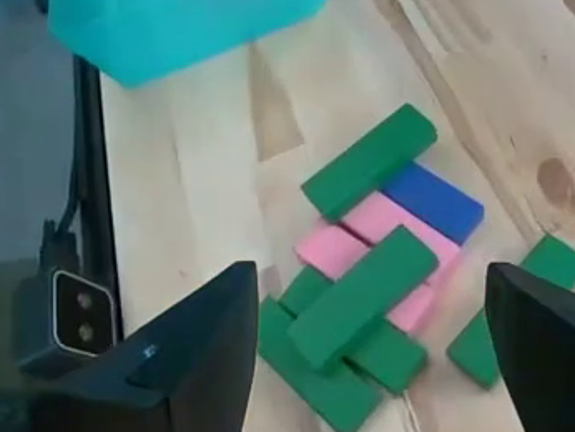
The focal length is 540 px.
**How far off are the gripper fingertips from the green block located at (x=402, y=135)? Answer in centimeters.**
The green block located at (x=402, y=135) is 18.3 cm away.

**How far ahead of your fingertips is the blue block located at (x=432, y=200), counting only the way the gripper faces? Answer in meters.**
Something like 0.160 m.

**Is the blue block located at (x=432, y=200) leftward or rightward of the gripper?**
The answer is right.

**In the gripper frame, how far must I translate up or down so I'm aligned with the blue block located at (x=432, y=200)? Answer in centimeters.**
The up/down move of the end effector in its own frame that lines it up with the blue block located at (x=432, y=200) is 4.5 cm down.

